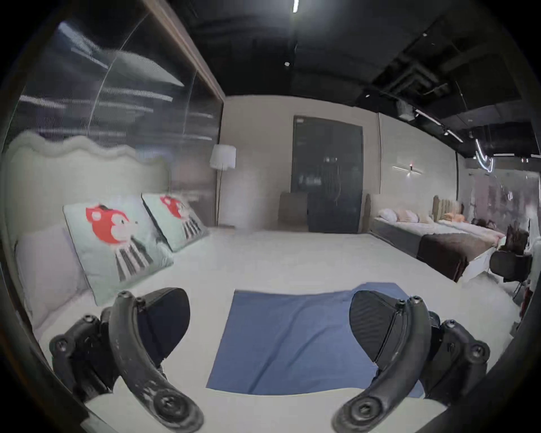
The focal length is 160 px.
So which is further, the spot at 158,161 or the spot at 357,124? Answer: spot at 357,124
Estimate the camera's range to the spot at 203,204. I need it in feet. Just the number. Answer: 7.7
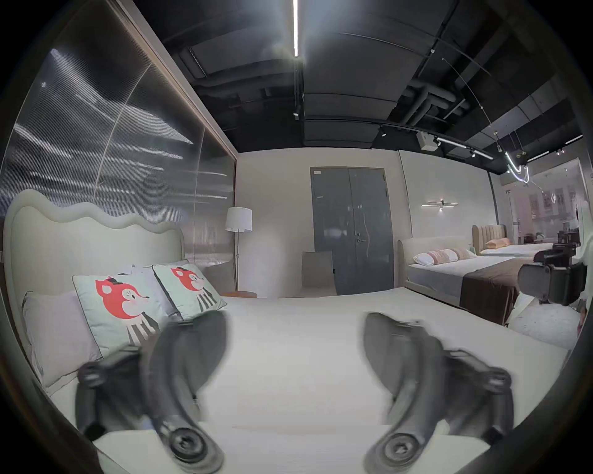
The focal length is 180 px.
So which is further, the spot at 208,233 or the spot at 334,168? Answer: spot at 334,168
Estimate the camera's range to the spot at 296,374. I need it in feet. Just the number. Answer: 1.4
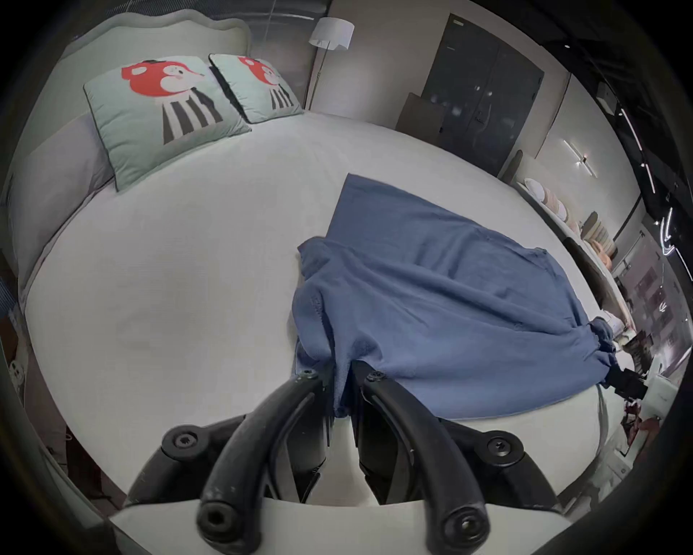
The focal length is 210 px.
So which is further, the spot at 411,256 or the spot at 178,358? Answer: spot at 411,256
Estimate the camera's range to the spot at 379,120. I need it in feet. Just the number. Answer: 6.7
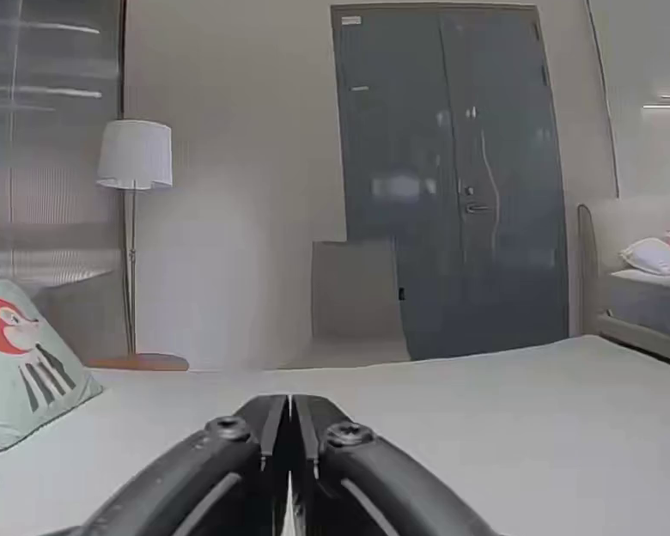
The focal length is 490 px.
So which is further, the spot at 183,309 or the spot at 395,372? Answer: spot at 183,309
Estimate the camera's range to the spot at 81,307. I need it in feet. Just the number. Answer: 7.3
